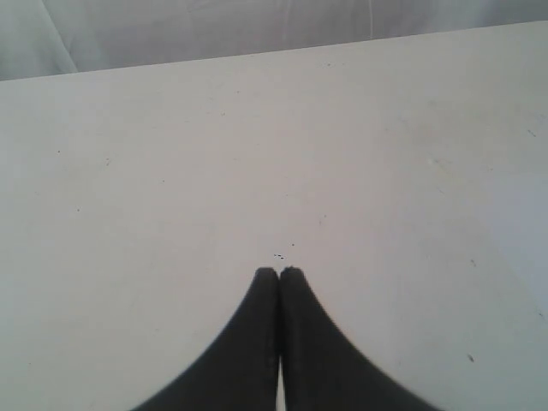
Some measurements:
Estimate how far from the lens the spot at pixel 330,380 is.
roughly 7 cm
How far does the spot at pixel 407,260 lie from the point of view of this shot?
roughly 31 cm
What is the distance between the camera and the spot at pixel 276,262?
roughly 32 cm
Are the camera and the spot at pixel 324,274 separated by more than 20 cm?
yes
